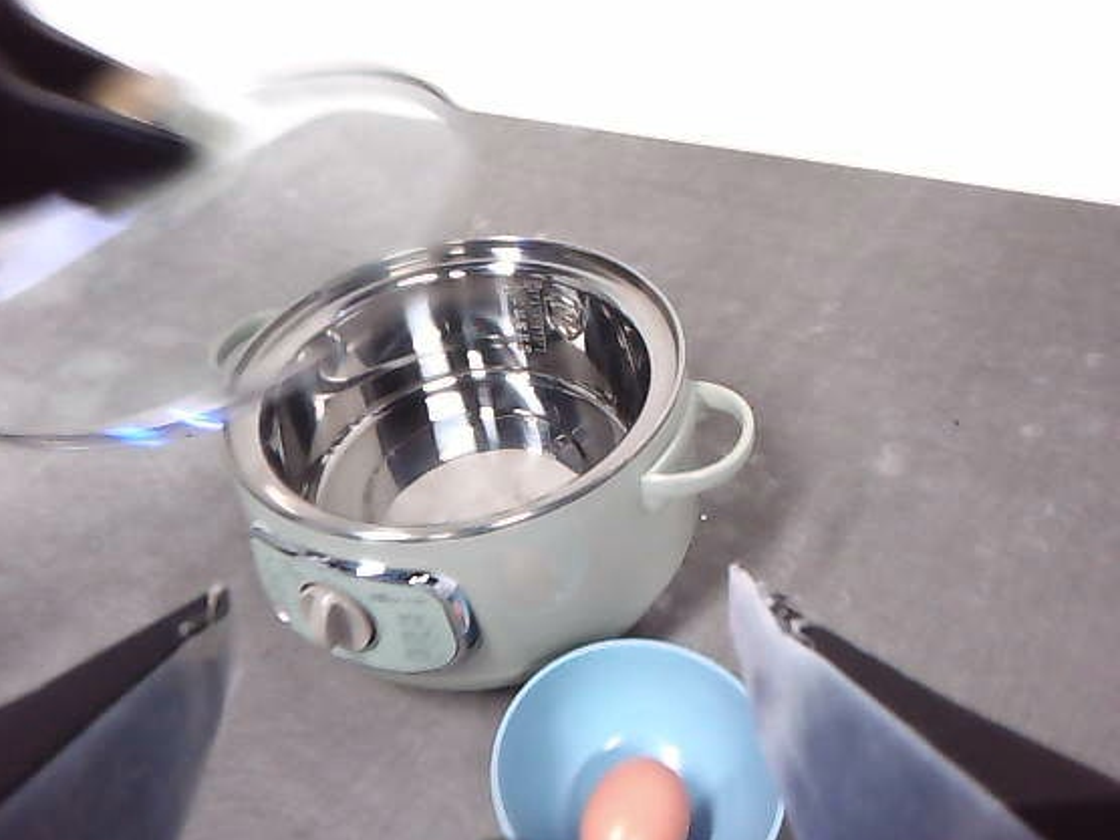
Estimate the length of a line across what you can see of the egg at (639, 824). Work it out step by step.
Physical size ≈ 4.6 cm
Opposite edges: (581, 824), (689, 824)
Apparent size = 689 - 581 = 108 px
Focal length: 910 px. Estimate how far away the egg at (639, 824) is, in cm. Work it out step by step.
Depth = focal length * physical size / apparent size = 910 * 4.6 / 108 = 38.8 cm
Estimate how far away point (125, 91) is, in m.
0.340
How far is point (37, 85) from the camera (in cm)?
33.1
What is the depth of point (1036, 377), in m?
0.573
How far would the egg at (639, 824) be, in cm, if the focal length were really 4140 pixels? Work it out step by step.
Depth = focal length * physical size / apparent size = 4140 * 4.6 / 108 = 176.3 cm
